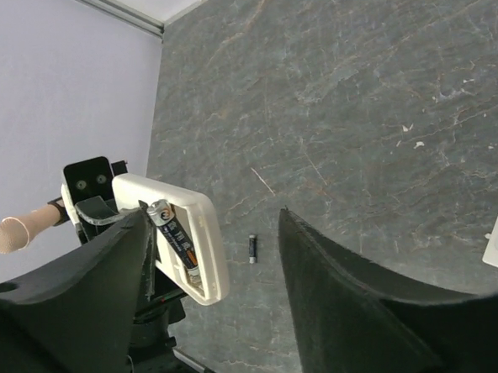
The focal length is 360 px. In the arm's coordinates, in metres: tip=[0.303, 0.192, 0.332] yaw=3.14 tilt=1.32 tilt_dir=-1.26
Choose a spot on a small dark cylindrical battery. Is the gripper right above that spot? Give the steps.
Small dark cylindrical battery: pixel (160, 211)
Spot straight below the gripper: (470, 253)
Error right in the picture ~ -0.035 m
Error up in the picture ~ 0.008 m
Picture right, in the arm's axes = (cos(yaw), sin(yaw)) = (cos(3.14), sin(3.14)) = (-1.000, 0.002)
Picture up, in the arm's axes = (-sin(yaw), cos(yaw)) = (-0.002, -1.000)
Move = error right * picture right + error up * picture up = -0.035 * (-1.000, 0.002) + 0.008 * (-0.002, -1.000) = (0.035, -0.008) m
Goal = tip + move = (0.303, 0.192) + (0.035, -0.008) = (0.338, 0.184) m
Length of the move = sqrt(0.035**2 + (-0.008)**2) = 0.036 m
Lined up (within 0.02 m)? 0.036 >= 0.02, so no
